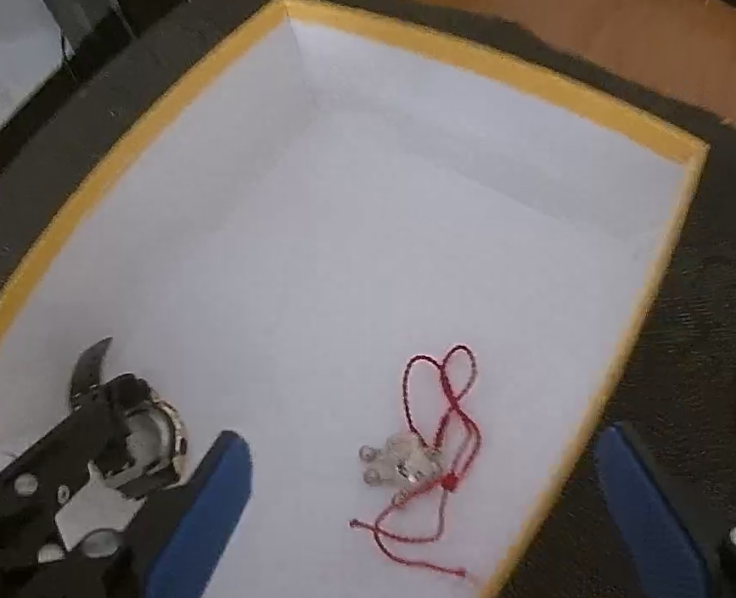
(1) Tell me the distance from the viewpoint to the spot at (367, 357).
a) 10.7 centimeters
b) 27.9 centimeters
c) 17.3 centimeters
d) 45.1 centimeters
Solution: b
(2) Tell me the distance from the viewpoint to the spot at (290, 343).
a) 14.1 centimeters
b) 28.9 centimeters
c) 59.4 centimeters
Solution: b
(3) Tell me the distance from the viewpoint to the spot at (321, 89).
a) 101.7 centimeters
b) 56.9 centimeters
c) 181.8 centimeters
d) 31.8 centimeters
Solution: d
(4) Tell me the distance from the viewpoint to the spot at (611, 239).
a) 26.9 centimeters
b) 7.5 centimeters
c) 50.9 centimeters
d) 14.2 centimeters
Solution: a
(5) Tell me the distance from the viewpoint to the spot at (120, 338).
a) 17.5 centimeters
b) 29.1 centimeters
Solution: b
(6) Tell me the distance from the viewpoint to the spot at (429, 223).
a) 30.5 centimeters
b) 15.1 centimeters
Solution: a
